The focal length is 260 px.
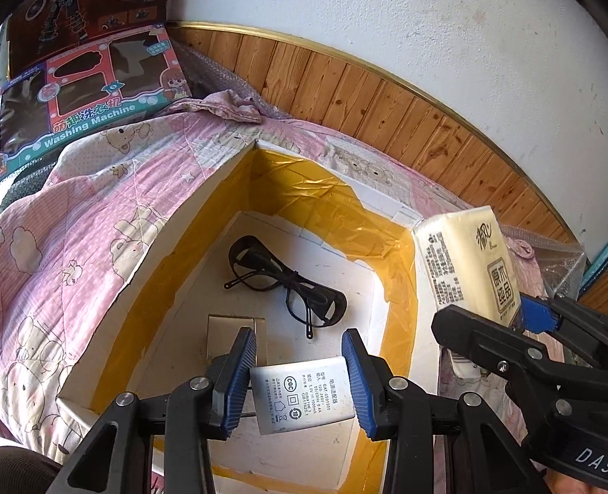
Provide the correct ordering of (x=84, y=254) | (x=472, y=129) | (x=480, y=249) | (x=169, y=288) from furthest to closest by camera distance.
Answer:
(x=472, y=129) > (x=84, y=254) > (x=169, y=288) > (x=480, y=249)

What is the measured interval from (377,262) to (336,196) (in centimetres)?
11.7

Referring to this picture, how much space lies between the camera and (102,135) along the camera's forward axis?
31.8cm

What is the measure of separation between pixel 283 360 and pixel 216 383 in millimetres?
187

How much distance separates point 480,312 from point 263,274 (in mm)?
229

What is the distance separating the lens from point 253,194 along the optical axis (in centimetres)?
33.4

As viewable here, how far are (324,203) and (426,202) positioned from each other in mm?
409

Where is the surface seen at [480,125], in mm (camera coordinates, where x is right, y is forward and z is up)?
(477, 516, 342)

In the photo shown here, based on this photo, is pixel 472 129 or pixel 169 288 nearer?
pixel 169 288

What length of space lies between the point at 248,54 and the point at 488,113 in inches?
25.49

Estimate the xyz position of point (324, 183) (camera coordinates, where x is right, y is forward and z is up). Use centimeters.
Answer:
(2.5, 29.7, 7.5)

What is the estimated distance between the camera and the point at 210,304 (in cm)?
25.9

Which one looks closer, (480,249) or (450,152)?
(480,249)

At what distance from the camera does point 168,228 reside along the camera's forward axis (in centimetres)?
17.1

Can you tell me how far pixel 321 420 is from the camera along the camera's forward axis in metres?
0.09

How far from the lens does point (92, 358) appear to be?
102 mm

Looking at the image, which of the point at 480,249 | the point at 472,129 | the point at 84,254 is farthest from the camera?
the point at 472,129

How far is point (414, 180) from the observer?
2.139 feet

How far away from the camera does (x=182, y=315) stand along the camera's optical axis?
0.24m

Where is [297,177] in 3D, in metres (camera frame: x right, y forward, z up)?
(-0.007, 0.300, 0.084)

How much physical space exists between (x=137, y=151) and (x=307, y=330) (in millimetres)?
432

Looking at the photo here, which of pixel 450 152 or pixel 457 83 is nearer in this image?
pixel 457 83

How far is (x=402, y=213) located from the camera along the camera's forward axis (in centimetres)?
29.5
